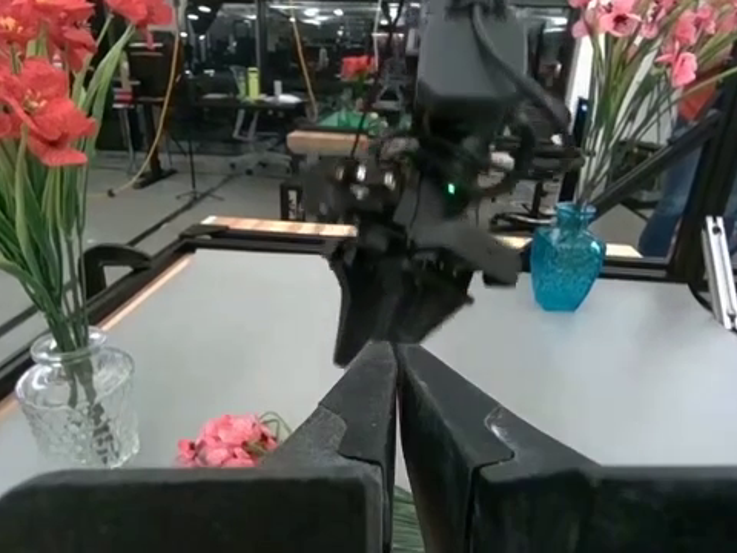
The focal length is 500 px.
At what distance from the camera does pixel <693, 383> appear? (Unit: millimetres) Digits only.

491

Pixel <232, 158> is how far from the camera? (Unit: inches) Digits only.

184.8

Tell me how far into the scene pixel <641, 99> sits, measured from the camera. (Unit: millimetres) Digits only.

466

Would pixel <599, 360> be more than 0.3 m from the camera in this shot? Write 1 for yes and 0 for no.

1

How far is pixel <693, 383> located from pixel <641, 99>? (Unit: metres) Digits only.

0.276

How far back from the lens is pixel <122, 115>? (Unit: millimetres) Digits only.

4548

